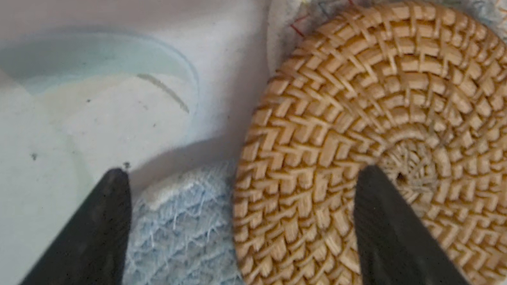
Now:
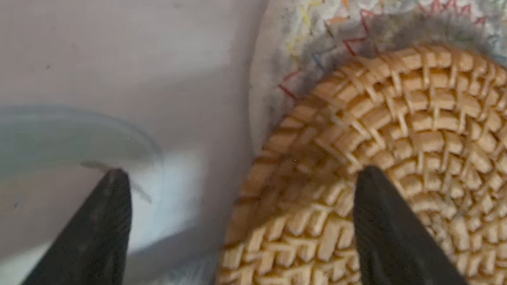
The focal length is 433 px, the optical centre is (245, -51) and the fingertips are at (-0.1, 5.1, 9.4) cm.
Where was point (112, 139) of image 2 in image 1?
[160, 58]
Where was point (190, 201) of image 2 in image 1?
[218, 115]
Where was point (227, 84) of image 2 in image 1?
[250, 22]
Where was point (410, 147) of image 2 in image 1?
[399, 83]
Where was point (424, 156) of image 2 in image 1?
[411, 92]
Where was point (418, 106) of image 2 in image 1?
[406, 50]
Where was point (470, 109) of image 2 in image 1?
[452, 57]
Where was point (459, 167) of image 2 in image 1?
[442, 105]
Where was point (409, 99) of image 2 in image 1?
[398, 43]
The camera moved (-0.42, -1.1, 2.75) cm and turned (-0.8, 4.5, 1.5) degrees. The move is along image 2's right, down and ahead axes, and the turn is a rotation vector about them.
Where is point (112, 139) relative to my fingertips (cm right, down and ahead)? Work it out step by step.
Match in image 1: (160, 58)
Lens distortion: small
With the camera's turn undone = (160, 58) rotated by (0.8, -4.5, -1.5) degrees = (127, 56)
Disparity in y = 56 - 139 = -83 px
Pixels from centre = 56 - (-51) = 107 px
Depth = (focal length * move down - pixels from centre * move ahead) / disparity = (433 * (-1.1) - 107 * 2.75) / (-83) = (-476.3 - 294.25) / (-83) = -770.55 / (-83) = 9.3 cm
Right of the camera ~ -2.9 cm
Down from the camera ~ 3.8 cm
From the fingertips = (right, down, depth) - fingertips = (-2.9, 3.8, 9.3) - (-0.1, 5.1, 9.4) = (-2.8, -1.3, -0.1) cm
Between the fingers? maybe
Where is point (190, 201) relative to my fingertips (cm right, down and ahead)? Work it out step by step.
Match in image 1: (218, 115)
Lens distortion: small
With the camera's turn undone = (218, 115) rotated by (0.8, -4.5, -1.5) degrees = (188, 110)
Disparity in y = 110 - 201 = -91 px
Pixels from centre = 110 - (-51) = 161 px
Depth = (focal length * move down - pixels from centre * move ahead) / disparity = (433 * (-1.1) - 161 * 2.75) / (-91) = (-476.3 - 442.75) / (-91) = -919.05 / (-91) = 10.1 cm
Right of the camera ~ -1.3 cm
Down from the camera ~ 5.5 cm
From the fingertips = (right, down, depth) - fingertips = (-1.3, 5.5, 10.1) - (-0.1, 5.1, 9.4) = (-1.2, 0.4, 0.7) cm
Between the fingers? yes
